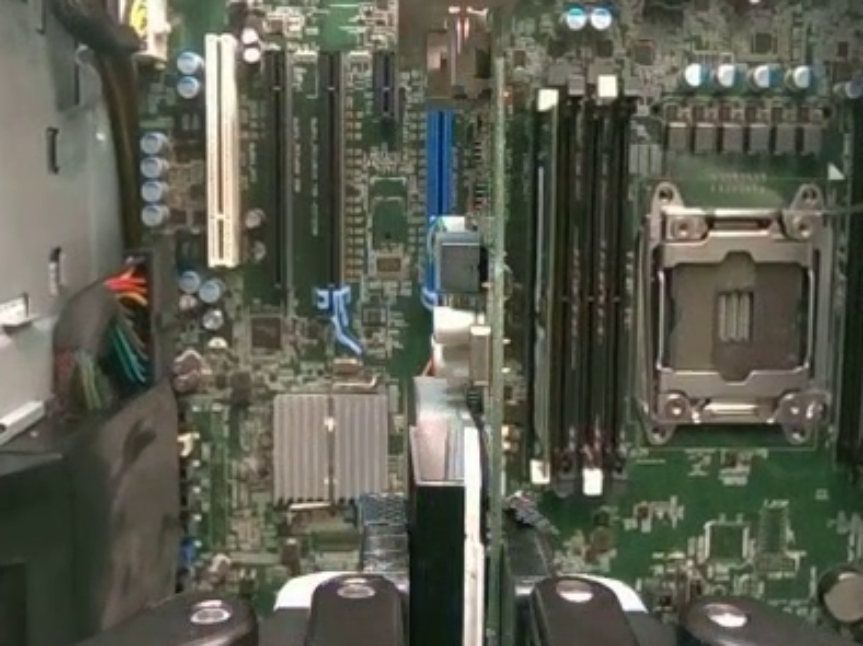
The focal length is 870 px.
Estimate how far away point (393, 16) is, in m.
0.328
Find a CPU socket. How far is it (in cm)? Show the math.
Position in the image: (734, 279)
Opposite edges: (731, 422), (735, 208)
Apparent size = √((735 - 731)² + (422 - 208)²) = 214 px
Physical size ≈ 8.4 cm
Depth = focal length · physical size / apparent size = 870 · 8.4 / 214 = 34.1 cm
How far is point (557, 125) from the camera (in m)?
0.325
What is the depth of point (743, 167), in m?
0.332
